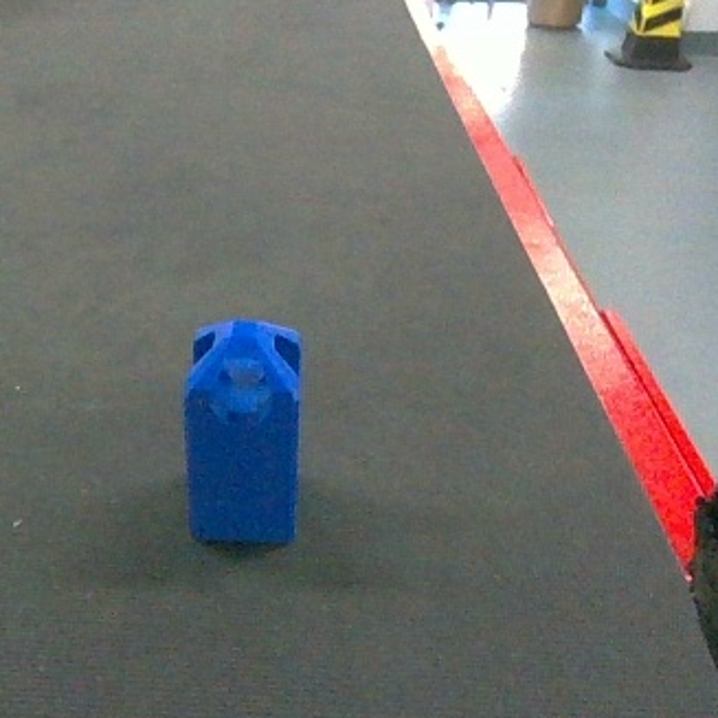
how far ahead along the gripper direction is the red strip at (672, 470)
In centimetres, please.
=> Approx. 25.5 cm.
Operator question: is the red strip at (672, 470) to the gripper's left in this view? Yes or no?
=> No.
